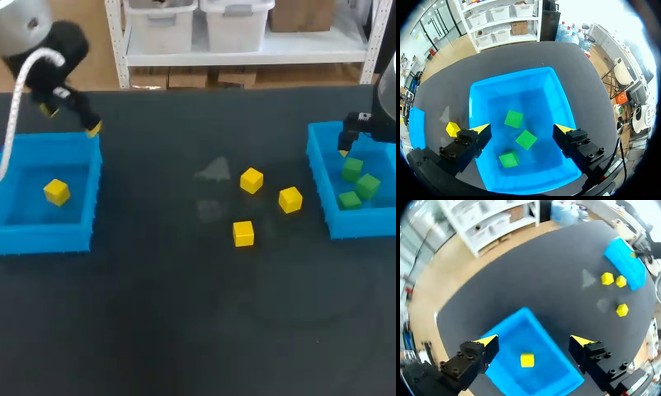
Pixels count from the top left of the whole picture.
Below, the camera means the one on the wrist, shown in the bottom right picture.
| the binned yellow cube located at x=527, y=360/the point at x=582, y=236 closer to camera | the binned yellow cube located at x=527, y=360 |
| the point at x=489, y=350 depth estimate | 3.4 in |
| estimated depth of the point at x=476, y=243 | 41.3 in |
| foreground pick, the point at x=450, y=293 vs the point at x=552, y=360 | the point at x=552, y=360 |
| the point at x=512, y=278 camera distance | 11.6 in |
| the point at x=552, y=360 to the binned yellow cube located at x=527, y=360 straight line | 3.0 in |
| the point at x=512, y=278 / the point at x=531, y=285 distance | 2.5 in |
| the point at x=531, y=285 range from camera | 11.2 in |
